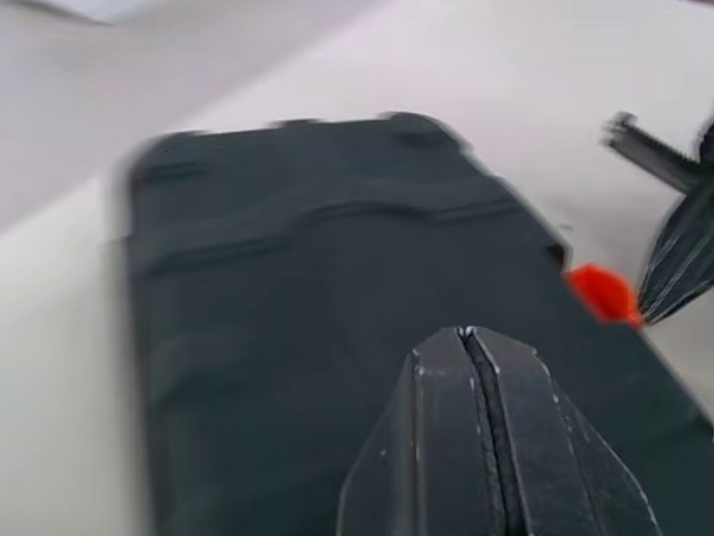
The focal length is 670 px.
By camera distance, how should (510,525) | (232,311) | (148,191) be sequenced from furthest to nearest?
(148,191), (232,311), (510,525)

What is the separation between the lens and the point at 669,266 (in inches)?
9.81

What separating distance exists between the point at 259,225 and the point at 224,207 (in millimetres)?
23

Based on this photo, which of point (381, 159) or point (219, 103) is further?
point (219, 103)

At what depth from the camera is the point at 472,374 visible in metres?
0.074

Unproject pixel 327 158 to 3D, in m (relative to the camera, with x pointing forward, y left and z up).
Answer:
(0.261, 0.011, 0.042)

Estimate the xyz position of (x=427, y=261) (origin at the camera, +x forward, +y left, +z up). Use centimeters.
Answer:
(21.0, -2.2, 0.2)

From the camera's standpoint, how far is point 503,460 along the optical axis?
0.062 metres

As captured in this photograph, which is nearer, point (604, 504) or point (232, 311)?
point (604, 504)

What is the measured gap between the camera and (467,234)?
0.222 meters

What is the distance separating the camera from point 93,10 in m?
0.494

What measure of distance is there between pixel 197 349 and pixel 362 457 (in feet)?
0.422

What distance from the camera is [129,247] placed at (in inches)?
8.70

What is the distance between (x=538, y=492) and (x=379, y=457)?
1.6cm

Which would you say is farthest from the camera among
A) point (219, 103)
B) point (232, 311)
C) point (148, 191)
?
point (219, 103)

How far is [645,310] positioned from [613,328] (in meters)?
0.065

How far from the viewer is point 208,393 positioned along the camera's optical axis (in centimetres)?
17.5

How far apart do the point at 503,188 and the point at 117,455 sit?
0.520ft

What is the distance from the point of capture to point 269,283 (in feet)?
0.666

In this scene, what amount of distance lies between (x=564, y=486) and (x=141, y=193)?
0.705 ft

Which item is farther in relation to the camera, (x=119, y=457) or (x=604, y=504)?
(x=119, y=457)

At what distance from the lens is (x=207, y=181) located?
0.824ft

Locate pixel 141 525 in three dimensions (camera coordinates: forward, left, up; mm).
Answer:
(196, 63, -76)
